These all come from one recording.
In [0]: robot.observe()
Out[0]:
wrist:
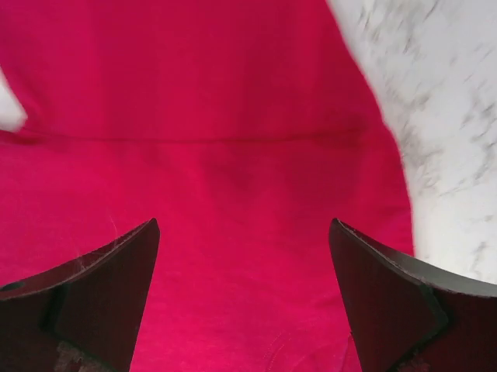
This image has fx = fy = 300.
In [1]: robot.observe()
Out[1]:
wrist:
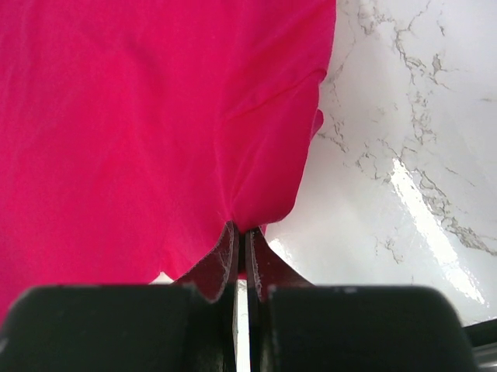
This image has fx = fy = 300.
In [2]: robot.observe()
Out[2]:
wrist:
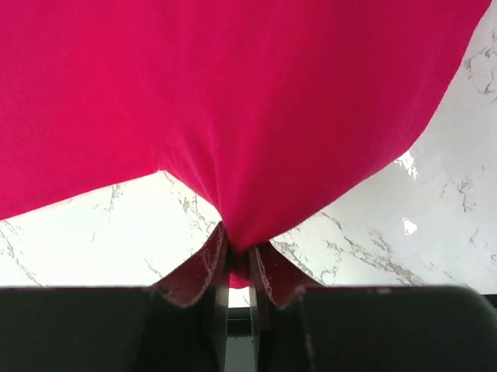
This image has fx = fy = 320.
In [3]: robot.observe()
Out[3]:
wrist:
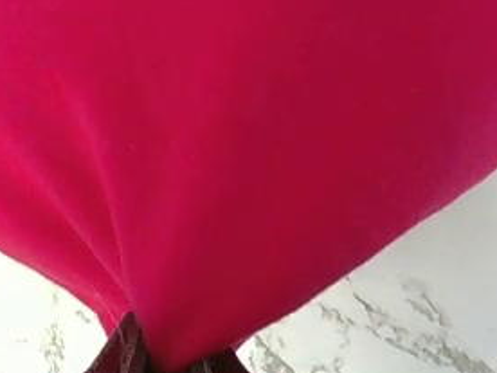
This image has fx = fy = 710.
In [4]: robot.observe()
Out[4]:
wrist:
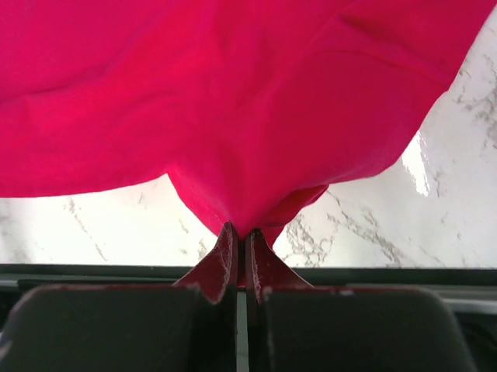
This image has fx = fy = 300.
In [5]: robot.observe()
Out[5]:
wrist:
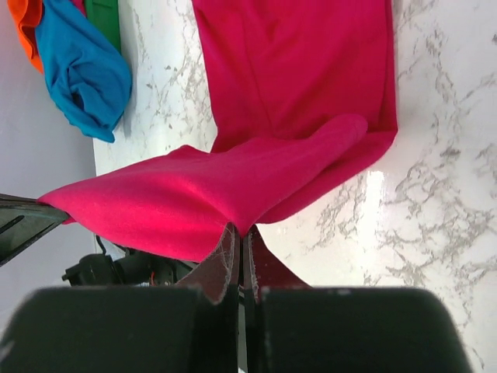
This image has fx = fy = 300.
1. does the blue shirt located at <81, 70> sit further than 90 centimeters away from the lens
No.
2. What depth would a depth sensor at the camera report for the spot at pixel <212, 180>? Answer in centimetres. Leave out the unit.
16.6
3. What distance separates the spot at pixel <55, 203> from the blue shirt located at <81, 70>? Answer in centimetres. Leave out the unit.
34.5
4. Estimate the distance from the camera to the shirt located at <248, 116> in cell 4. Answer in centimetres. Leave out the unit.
23.6
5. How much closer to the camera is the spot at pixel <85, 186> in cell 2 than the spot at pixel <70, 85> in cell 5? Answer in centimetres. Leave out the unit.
25.1
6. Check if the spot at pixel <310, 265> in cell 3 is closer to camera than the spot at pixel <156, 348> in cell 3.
No.
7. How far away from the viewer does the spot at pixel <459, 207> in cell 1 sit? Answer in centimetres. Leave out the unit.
20.6
